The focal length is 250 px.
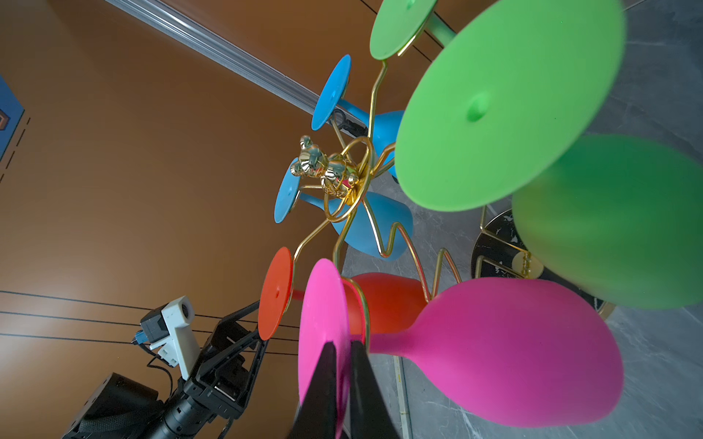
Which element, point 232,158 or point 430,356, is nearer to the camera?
point 430,356

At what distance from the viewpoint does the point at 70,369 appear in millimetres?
513

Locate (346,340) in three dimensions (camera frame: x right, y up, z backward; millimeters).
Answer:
(1, -42, -87)

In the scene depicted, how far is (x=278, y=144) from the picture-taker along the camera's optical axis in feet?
2.383

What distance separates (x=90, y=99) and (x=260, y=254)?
48.9cm

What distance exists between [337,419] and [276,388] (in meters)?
0.785

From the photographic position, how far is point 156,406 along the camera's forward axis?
0.975 feet

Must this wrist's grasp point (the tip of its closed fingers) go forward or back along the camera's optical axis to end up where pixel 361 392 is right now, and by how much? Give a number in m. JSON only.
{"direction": "back", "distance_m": 0.026}

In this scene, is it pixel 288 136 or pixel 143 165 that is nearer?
pixel 143 165

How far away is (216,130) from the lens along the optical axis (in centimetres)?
65.0

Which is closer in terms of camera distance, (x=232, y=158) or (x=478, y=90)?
(x=478, y=90)

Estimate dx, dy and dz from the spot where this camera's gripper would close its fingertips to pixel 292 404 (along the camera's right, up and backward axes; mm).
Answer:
(-153, -476, -637)

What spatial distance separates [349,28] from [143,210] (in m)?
0.596

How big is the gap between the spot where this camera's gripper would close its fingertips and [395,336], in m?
0.045

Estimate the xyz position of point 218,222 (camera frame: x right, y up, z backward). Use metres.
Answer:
(-0.330, -0.021, -0.648)

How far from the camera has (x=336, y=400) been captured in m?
0.077

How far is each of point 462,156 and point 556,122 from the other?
27mm

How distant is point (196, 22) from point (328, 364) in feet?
2.613

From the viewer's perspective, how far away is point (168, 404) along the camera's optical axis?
0.301 metres

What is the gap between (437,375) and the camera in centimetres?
12.5

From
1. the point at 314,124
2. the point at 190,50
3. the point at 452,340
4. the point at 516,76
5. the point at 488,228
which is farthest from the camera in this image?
the point at 190,50

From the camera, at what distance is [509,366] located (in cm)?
11.3

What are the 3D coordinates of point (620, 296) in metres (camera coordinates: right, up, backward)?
(0.152, -0.042, -0.135)

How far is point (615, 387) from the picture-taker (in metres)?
0.111

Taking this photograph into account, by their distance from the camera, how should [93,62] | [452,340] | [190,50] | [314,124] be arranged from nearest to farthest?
[452,340]
[314,124]
[93,62]
[190,50]

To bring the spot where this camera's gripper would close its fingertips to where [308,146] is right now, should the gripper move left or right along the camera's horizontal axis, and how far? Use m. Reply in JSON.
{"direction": "left", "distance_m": 0.025}

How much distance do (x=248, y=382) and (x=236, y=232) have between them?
0.444 metres
